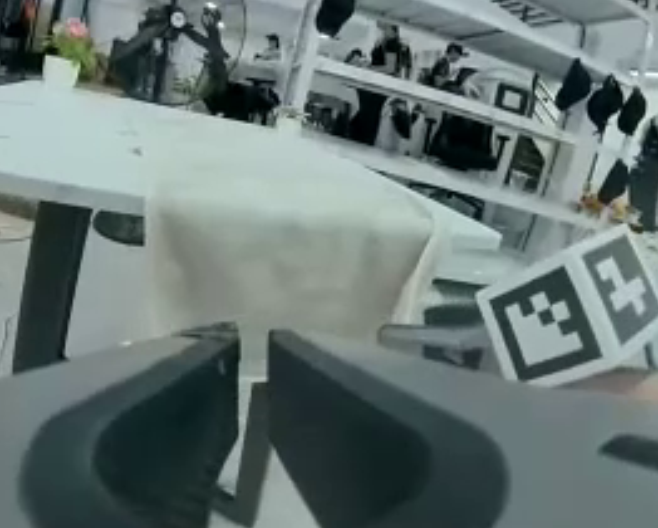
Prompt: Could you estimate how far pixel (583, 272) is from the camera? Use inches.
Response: 7.3

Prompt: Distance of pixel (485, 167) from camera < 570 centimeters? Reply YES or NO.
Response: YES

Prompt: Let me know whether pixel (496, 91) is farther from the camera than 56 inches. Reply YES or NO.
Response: YES

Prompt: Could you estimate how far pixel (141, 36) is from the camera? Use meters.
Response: 1.249

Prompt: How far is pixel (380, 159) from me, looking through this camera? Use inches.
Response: 72.2

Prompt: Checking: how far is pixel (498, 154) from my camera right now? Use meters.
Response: 2.902

